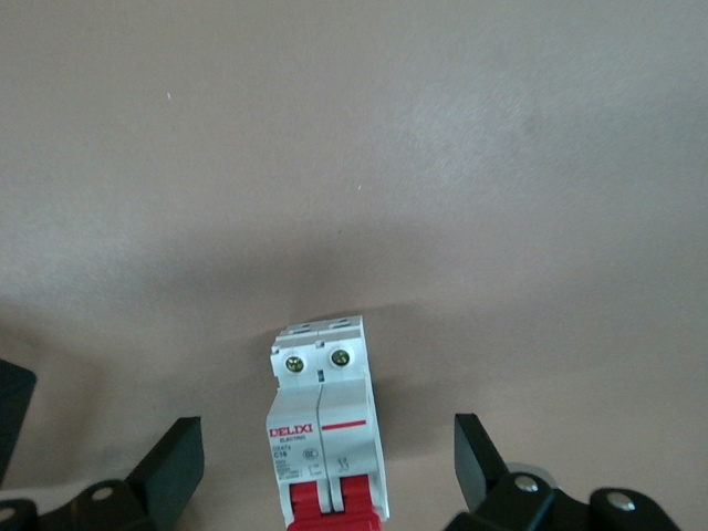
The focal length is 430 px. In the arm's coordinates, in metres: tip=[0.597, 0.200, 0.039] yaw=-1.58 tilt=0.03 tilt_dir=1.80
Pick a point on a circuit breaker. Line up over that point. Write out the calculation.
Circuit breaker: at (326, 427)
Going straight down, the gripper lands at: (328, 423)
Offset right in the image ≈ 0.001 m
Offset up in the image ≈ 0.007 m
Image right, in the arm's axes = (cos(yaw), sin(yaw)) = (cos(-1.58), sin(-1.58)) = (-0.009, -1.000)
Image up, in the arm's axes = (-sin(yaw), cos(yaw)) = (1.000, -0.009)
Move = offset right · image right + offset up · image up = 0.001 · (-0.009, -1.000) + 0.007 · (1.000, -0.009) = (0.007, -0.001) m
Target = tip + move = (0.597, 0.200) + (0.007, -0.001) = (0.604, 0.199) m
Length of the move = √(0.007² + (-0.001)²) = 0.007 m
Already lined up (within 0.02 m)? 0.007 < 0.02, so yes
